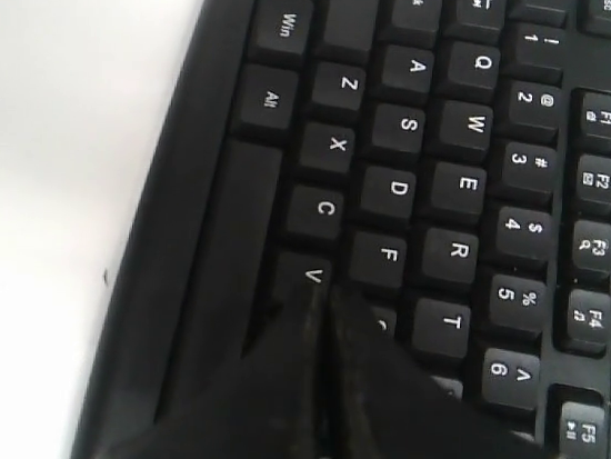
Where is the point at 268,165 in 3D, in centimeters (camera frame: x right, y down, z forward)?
(-1.1, -1.8, 15.4)

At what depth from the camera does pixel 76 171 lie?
17.2 cm

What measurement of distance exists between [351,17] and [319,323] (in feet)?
0.341

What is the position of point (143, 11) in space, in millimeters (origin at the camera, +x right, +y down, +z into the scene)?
(-54, -72, 181)

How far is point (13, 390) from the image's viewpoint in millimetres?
161

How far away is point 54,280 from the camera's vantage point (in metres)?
0.166

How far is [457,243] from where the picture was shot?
0.493 ft

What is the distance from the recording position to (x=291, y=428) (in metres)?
0.063

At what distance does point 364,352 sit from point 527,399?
77mm

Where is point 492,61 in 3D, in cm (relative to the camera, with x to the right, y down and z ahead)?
(5.6, -5.0, 16.0)

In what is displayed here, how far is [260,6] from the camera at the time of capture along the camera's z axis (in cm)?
16.4

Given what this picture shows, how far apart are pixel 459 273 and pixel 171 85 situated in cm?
10.7

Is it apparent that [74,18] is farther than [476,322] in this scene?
Yes

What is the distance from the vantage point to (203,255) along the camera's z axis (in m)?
0.151

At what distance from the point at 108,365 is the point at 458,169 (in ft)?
0.359

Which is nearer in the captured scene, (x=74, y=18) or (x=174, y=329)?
(x=174, y=329)

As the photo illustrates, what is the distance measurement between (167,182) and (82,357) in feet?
0.184

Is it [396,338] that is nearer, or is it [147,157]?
[396,338]

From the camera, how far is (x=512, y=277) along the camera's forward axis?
14.8cm

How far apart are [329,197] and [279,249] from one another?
2.0 cm

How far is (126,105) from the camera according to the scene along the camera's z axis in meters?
0.176
